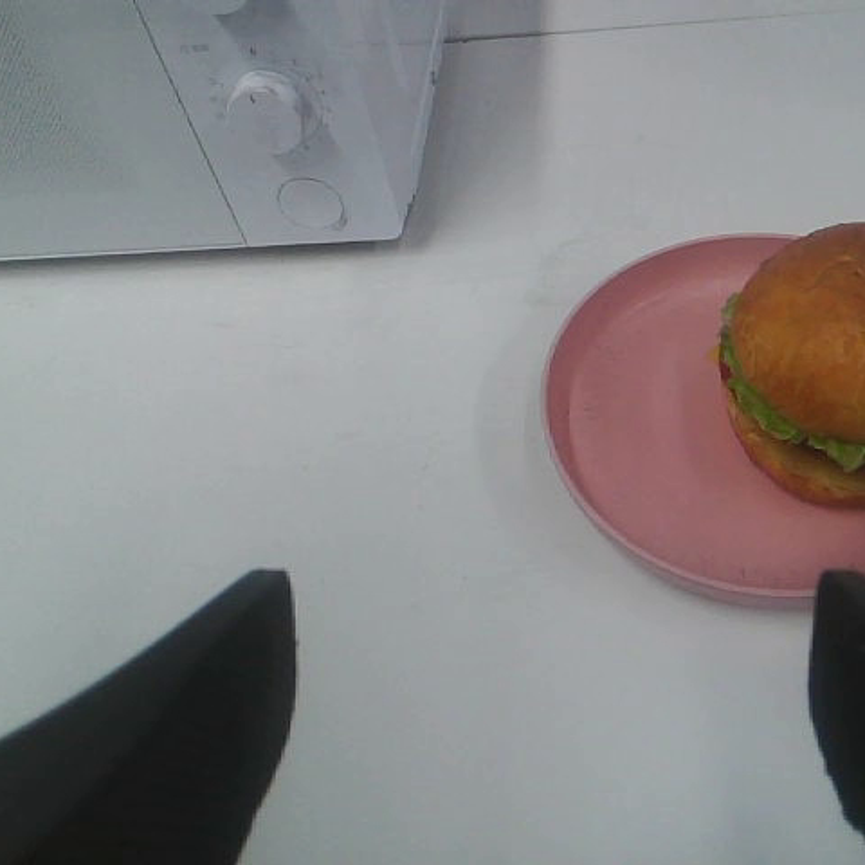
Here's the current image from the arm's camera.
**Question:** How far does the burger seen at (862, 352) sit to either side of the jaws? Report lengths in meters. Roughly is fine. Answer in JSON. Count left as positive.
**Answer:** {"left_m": -0.12}

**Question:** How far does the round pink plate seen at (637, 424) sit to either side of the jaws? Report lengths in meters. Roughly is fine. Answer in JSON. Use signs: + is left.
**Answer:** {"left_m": -0.05}

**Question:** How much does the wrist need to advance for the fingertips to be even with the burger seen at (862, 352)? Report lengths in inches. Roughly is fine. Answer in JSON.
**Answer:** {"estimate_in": 9}

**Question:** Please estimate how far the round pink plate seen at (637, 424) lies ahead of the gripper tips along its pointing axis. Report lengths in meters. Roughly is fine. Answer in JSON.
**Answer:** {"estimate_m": 0.30}

